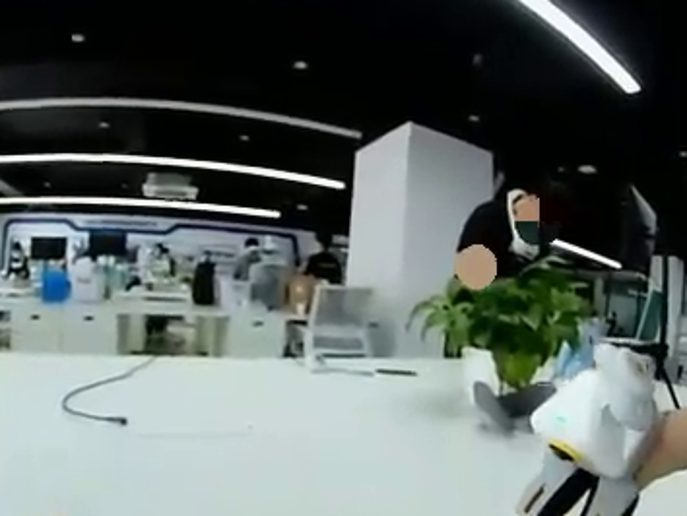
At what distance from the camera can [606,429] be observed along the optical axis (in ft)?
0.624

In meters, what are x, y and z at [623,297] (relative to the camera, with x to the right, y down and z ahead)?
(4.499, 0.425, 5.448)

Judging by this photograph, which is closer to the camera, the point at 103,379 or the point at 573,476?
the point at 573,476

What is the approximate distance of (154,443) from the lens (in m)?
0.472

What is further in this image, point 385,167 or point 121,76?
point 385,167

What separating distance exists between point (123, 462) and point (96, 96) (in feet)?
11.941

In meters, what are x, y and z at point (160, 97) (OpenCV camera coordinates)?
(-1.572, -1.488, 3.205)

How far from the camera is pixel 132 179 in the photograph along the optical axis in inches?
193.96

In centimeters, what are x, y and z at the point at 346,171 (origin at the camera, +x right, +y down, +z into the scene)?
(4.8, -112.5, 526.3)

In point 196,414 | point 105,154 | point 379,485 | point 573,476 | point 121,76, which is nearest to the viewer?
point 573,476

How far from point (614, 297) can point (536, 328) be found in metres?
6.397

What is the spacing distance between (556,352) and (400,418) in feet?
1.081

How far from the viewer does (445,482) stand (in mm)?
444

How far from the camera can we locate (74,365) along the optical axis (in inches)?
32.09

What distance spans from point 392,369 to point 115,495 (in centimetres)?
91.7

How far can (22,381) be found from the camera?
0.625 m

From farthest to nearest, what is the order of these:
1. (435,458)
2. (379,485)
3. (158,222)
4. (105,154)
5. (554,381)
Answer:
(158,222) > (105,154) > (554,381) > (435,458) > (379,485)

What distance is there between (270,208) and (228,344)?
2.849m

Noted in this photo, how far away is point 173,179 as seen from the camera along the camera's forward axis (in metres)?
4.914

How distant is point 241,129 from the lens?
4.111m

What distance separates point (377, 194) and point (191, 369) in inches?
121.64

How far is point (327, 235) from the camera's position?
539.6cm
